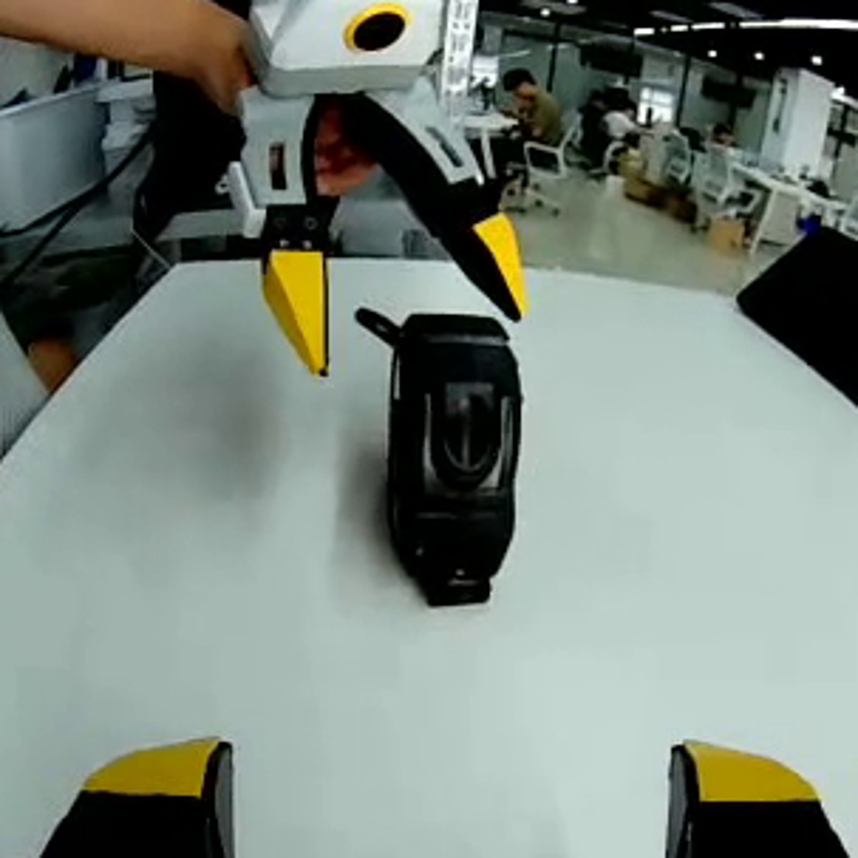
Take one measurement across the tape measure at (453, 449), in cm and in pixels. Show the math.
True size ≈ 10.7 cm
Endpoints: (432, 315), (478, 600)
Apparent size = √((478 − 432)² + (600 − 315)²) = 289 px
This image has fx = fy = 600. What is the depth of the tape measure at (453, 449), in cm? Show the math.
Distance = focal length × true size / apparent size = 600 × 10.7 / 289 = 22.2 cm
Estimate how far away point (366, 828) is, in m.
0.140
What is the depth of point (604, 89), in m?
4.919
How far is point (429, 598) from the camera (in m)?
0.217
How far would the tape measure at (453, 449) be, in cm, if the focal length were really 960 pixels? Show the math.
Distance = focal length × true size / apparent size = 960 × 10.7 / 289 = 35.5 cm
